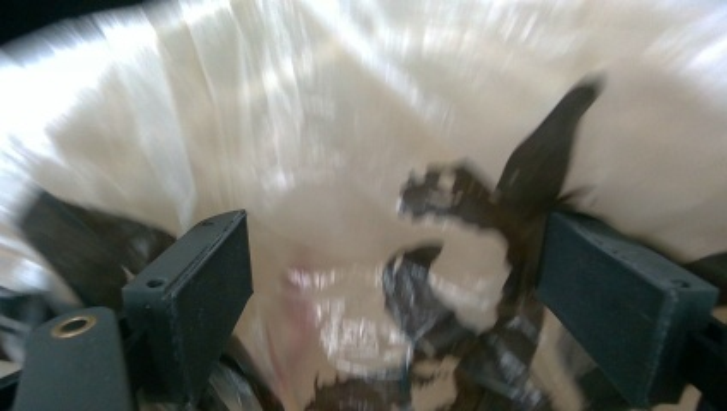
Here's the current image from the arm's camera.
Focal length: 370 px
What's the camera depth reading for point [674, 319]?

6.3 centimeters

Of point [143, 298] and point [115, 158], is the latter farther from the camera?

yes

how about point [683, 341], is it farther than 9 centimeters from the camera

no

Report the point-to-point distance between point [683, 341] and point [143, 298].

9.3 centimeters

